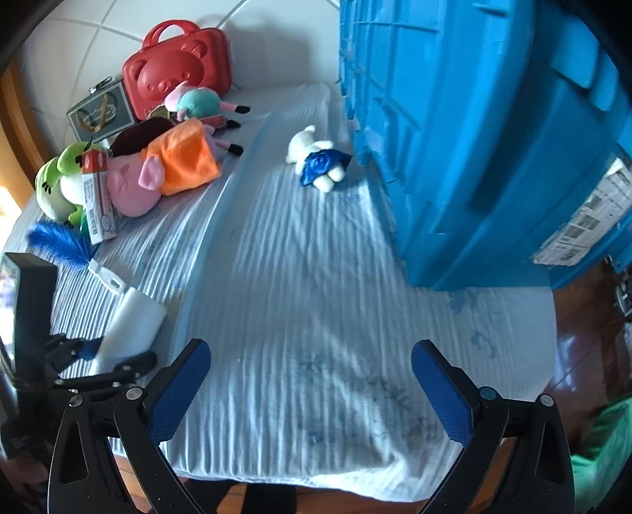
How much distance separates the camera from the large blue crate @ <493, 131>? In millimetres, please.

58 mm

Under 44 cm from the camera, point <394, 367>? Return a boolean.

True

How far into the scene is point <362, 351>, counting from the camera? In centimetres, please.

20.0 cm

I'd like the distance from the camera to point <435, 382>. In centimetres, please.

8.2 cm

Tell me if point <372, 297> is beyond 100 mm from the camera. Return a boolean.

True

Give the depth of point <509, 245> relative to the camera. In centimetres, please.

14.8 cm

